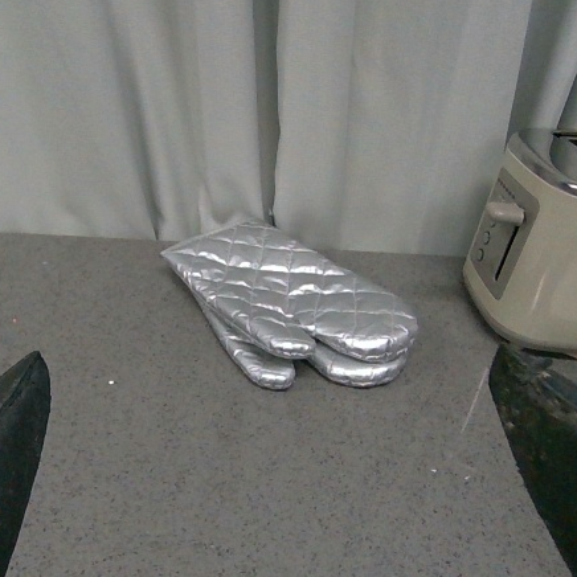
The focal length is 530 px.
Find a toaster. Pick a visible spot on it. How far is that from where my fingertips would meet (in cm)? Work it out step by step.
Where the fingertips would meet: pixel (267, 363), depth ≈ 10.2 cm
Toaster: pixel (551, 262), depth ≈ 47.9 cm
Forward = object depth − fingertip depth = 47.9 − 10.2 = 37.7 cm
Right of the fingertips ≈ 29.8 cm
Down from the fingertips ≈ -2.3 cm
Straight-line distance = √(forward² + right² + down²) = √(37.7² + 29.8² + (-2.3)²) = 48.1 cm
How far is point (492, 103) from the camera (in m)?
0.574
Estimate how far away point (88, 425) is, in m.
0.446
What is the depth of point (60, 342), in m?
0.533
